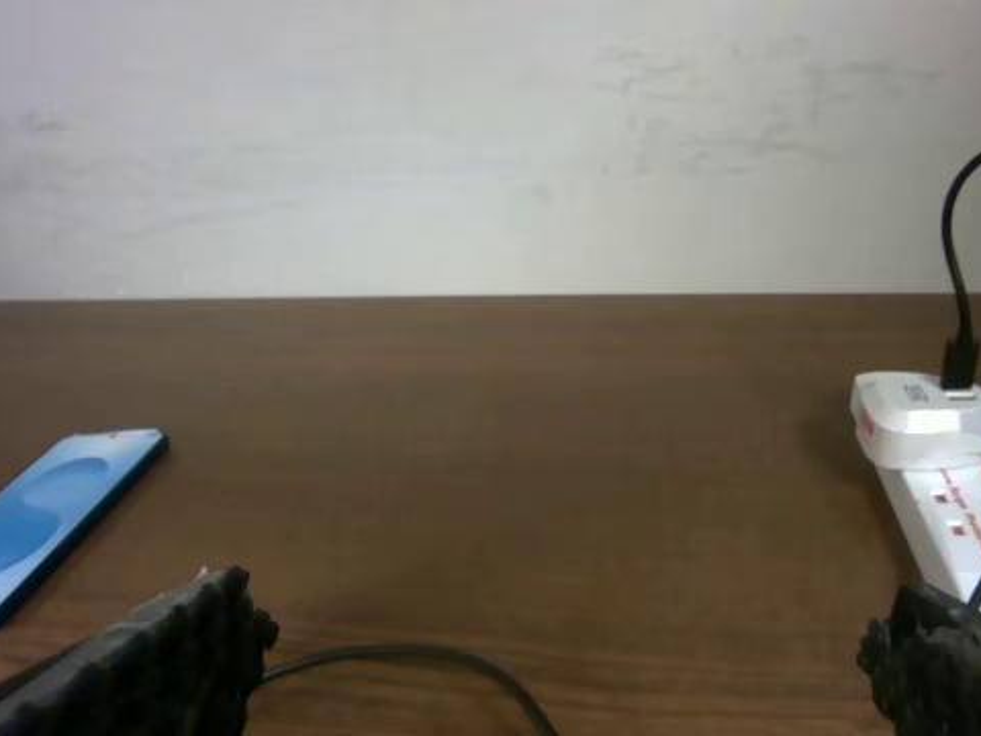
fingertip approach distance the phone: 203 millimeters.
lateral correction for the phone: Left.
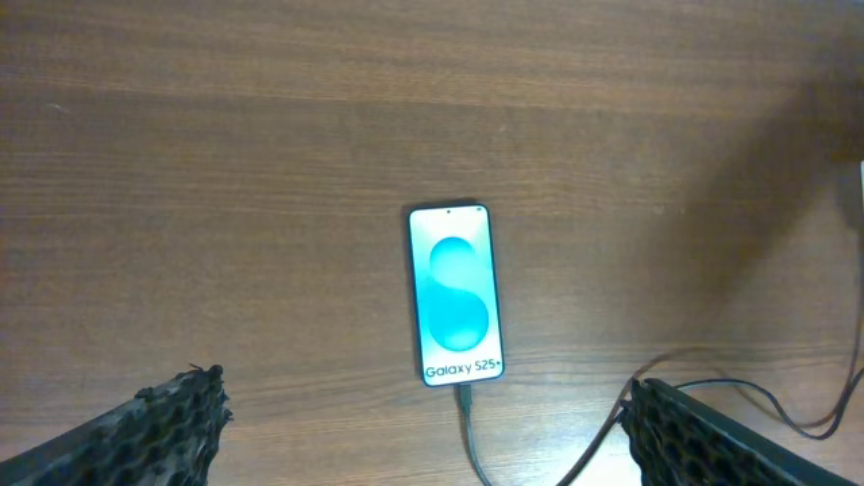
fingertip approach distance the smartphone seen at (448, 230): 291 millimeters.
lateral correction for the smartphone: Right.
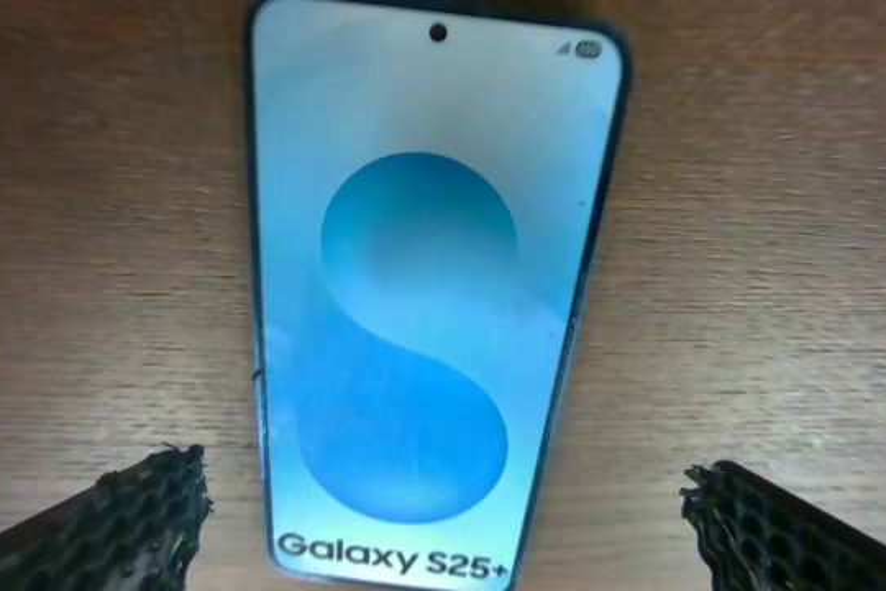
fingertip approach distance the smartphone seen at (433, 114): 42 millimeters.
